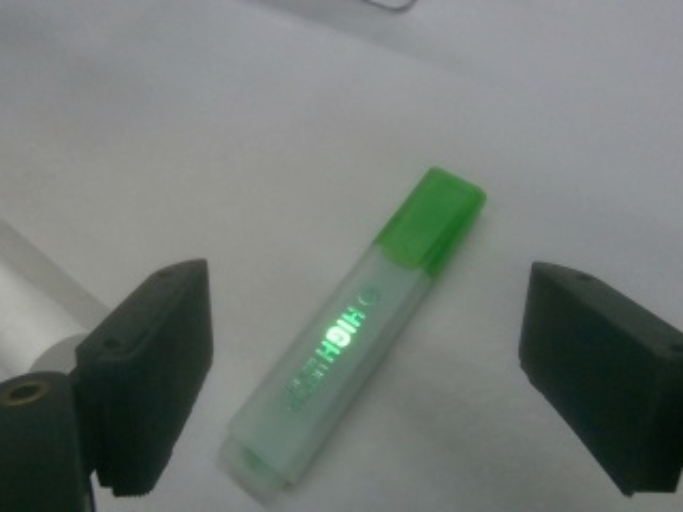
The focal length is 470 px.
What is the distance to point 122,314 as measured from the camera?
0.075 metres

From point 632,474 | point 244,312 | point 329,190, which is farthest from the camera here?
point 329,190

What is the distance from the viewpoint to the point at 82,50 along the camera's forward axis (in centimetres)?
23.3

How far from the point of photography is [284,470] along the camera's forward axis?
125mm

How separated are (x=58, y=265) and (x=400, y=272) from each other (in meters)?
0.130

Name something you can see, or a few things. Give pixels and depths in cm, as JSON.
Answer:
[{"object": "white counter", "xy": [622, 129], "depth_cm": 18.9}, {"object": "highlighter", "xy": [357, 321], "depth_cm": 14.3}]

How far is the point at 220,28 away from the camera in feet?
0.767

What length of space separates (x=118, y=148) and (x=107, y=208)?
0.032 m

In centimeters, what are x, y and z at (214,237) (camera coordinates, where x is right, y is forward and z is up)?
(-4.9, 17.6, 0.7)

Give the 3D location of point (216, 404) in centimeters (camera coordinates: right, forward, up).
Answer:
(-4.0, 14.7, -4.7)

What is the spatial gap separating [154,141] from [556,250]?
6.62 inches

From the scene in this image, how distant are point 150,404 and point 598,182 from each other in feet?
0.569

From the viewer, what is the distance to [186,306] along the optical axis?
84 millimetres

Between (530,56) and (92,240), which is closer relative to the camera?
(92,240)

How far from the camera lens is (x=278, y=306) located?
0.162 meters

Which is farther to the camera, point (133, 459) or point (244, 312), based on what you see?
point (244, 312)

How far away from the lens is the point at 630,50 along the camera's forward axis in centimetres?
20.9

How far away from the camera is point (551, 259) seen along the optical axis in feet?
0.538
